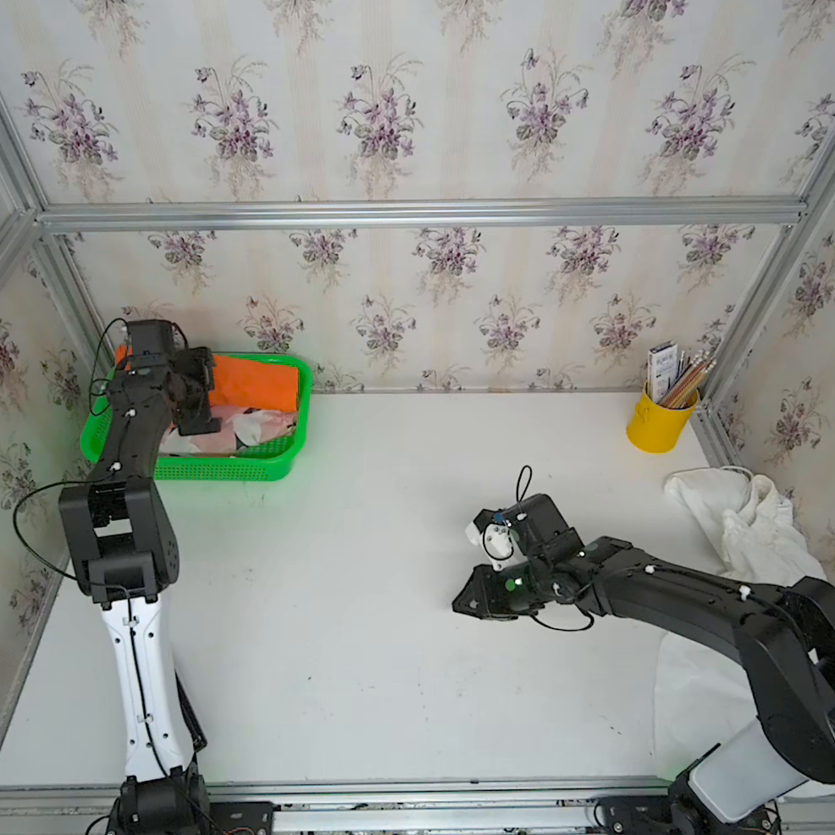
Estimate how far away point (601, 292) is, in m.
1.115
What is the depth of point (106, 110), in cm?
86.8
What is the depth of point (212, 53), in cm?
81.8
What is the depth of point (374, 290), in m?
1.114
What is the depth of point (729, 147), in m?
0.920
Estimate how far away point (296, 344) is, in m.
1.187
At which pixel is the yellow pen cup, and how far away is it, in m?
(654, 428), 1.119 m
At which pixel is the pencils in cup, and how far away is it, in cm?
(675, 376), 109.2 cm
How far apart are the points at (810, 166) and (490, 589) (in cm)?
80.6
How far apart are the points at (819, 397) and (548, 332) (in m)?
0.453
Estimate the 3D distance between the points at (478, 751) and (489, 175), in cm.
84.2
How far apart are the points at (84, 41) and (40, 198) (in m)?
0.241
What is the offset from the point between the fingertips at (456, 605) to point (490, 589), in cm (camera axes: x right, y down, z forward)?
3.6, -4.2, -9.1
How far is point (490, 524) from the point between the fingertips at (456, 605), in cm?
13.4
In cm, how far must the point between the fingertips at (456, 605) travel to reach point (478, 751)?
19.1
